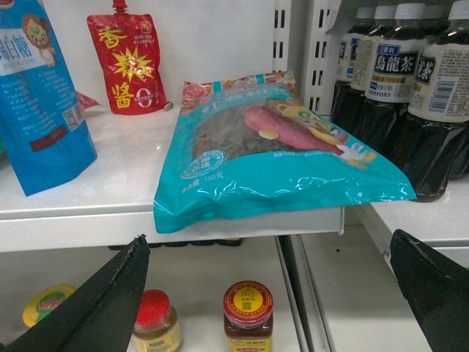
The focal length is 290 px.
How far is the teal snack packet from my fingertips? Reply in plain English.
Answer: It's 150 millimetres.
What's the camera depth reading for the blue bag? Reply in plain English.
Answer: I'd say 265 millimetres.
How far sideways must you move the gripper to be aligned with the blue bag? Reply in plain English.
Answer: Just about 193 millimetres left.
